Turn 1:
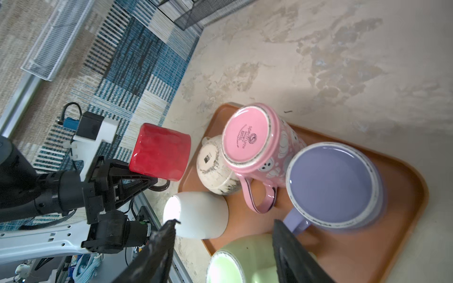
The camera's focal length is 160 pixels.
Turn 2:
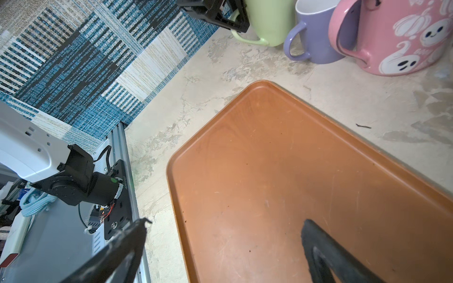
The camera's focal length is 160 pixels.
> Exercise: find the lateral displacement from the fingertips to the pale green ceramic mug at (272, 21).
85 mm right
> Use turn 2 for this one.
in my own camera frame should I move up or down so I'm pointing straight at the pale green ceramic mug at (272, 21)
Up
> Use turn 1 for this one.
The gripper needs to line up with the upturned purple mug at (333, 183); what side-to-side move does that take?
101 mm right
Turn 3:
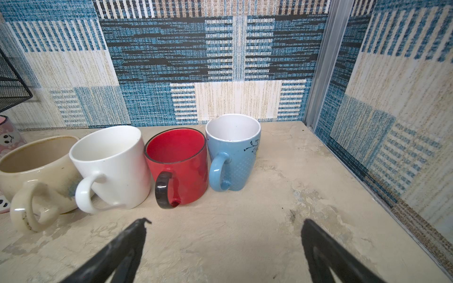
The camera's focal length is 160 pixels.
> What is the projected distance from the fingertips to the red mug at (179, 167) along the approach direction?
105 mm
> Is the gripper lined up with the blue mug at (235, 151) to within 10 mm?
No
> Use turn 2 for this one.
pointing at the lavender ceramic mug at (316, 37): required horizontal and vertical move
142 mm right, 109 mm up
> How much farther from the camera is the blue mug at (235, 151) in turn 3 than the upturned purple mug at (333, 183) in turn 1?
65 mm
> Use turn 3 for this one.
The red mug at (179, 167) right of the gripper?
No
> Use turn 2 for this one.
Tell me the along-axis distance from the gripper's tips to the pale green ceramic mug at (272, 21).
255 mm
